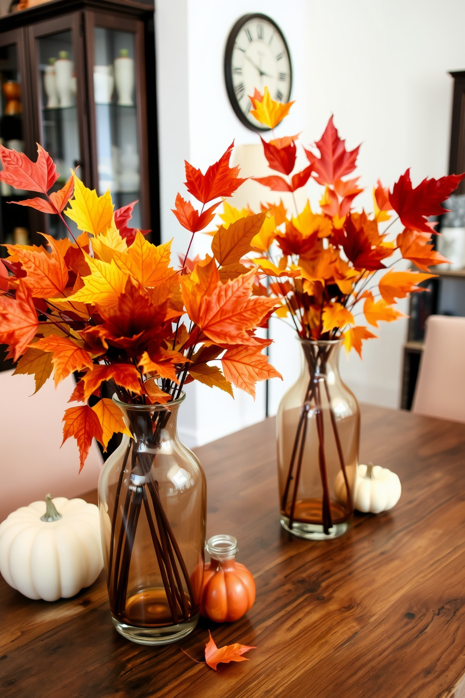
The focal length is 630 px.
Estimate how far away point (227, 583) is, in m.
0.773
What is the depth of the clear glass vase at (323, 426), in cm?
97.9
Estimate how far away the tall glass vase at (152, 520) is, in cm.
71.2
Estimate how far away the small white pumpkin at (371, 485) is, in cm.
105.7
